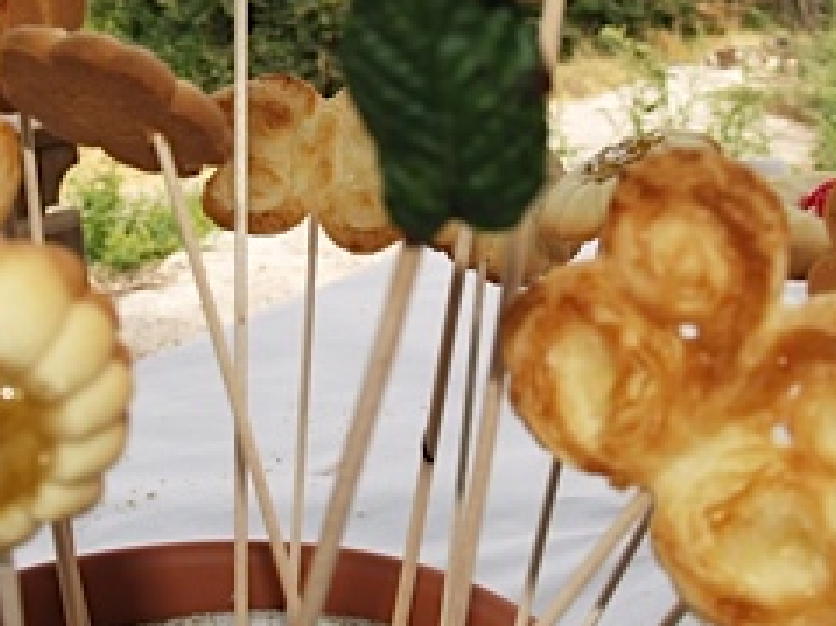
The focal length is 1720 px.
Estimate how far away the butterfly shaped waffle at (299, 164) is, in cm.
49.1
